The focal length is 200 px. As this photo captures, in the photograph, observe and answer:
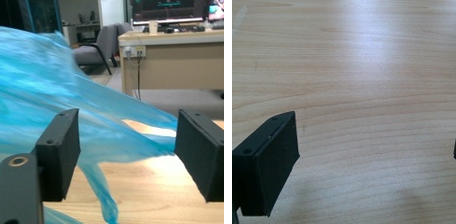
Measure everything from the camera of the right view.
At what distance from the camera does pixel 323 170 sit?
126mm

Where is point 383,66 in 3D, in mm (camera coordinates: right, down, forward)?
(37, -42, 186)

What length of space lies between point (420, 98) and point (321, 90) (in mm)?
82

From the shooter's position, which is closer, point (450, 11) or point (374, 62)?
point (374, 62)

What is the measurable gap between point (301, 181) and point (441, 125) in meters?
0.108

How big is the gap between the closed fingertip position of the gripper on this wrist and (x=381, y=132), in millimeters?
35

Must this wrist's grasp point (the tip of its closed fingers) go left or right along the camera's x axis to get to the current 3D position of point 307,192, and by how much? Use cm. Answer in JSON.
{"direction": "left", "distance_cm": 4.0}

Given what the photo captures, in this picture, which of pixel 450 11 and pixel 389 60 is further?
pixel 450 11

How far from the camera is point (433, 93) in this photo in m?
0.168

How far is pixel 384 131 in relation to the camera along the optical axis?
144 mm

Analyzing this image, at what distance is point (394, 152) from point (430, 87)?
0.075 meters

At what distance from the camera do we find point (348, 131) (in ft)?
0.471

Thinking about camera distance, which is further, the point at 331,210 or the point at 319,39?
the point at 319,39

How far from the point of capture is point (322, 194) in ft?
0.387

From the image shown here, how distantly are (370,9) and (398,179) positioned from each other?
212 millimetres

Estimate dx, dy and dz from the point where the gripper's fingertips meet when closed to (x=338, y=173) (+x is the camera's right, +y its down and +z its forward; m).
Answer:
(-0.022, 0.032, 0.014)

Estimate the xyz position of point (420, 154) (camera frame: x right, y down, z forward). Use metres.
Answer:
(0.052, 0.029, 0.134)

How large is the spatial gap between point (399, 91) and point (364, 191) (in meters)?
0.088

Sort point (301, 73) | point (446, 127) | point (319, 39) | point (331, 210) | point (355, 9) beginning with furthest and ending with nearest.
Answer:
point (355, 9) → point (319, 39) → point (301, 73) → point (446, 127) → point (331, 210)

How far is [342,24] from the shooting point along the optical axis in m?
0.226

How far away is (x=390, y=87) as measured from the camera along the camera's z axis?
170mm

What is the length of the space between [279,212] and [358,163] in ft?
0.172

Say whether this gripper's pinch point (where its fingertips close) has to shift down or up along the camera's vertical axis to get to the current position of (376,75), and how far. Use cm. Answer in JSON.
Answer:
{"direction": "up", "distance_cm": 3.9}

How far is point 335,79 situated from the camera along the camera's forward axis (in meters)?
0.173

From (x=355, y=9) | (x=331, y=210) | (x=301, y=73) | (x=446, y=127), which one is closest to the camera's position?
(x=331, y=210)

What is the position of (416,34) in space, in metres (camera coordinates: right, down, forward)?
(0.081, -0.086, 0.221)

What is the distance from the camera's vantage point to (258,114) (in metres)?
0.149
